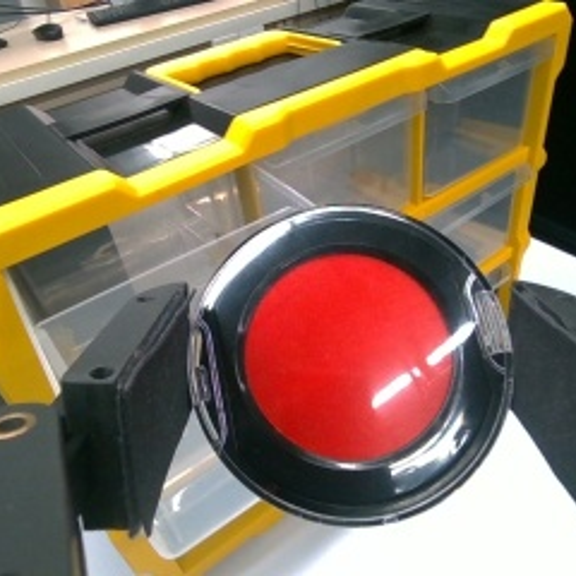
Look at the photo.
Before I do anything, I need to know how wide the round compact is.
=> approximately 5.1 centimetres
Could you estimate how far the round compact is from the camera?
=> approximately 8.3 centimetres
